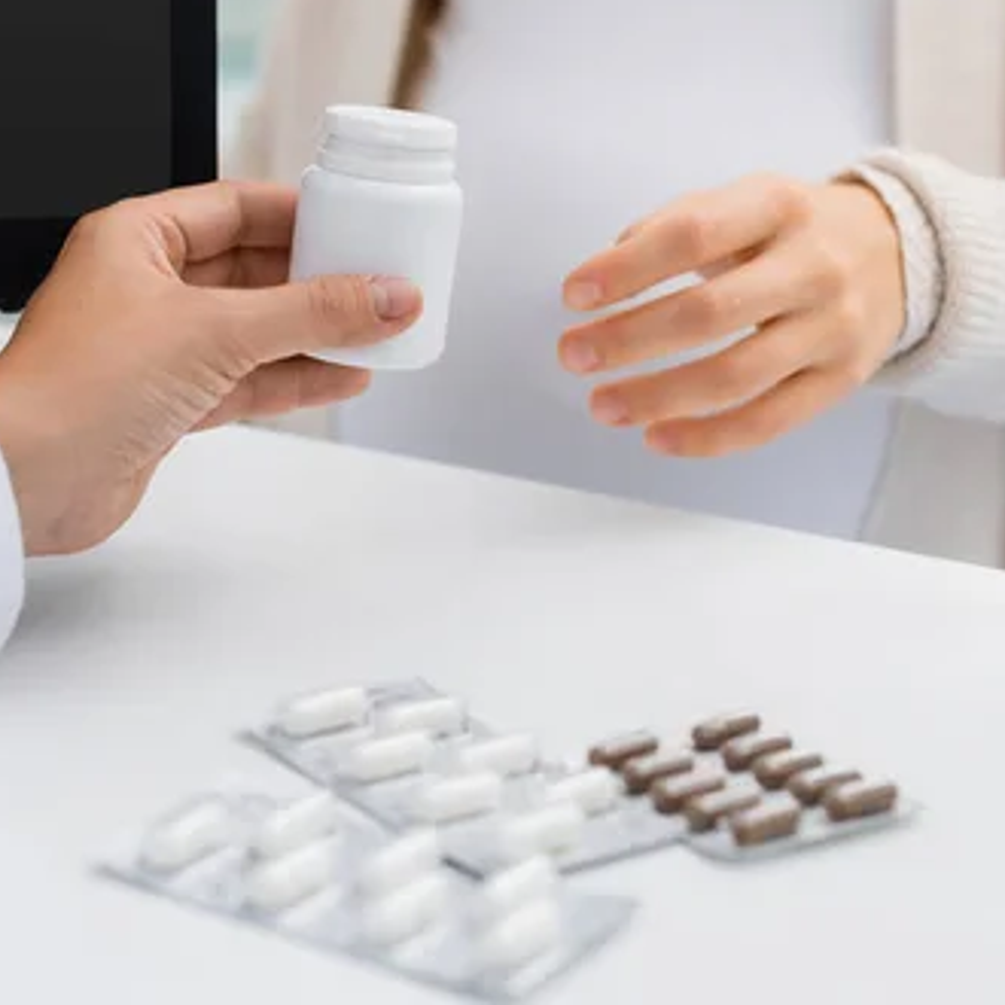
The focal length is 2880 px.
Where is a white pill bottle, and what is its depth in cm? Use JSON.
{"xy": [385, 220], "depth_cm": 85.9}
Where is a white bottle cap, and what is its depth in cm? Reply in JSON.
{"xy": [388, 144], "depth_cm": 84.4}
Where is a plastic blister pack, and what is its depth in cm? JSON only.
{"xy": [458, 778], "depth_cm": 75.7}
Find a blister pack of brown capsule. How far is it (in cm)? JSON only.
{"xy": [750, 787], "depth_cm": 76.2}
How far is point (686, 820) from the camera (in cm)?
74.8
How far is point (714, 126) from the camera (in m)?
1.224
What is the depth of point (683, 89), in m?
1.235
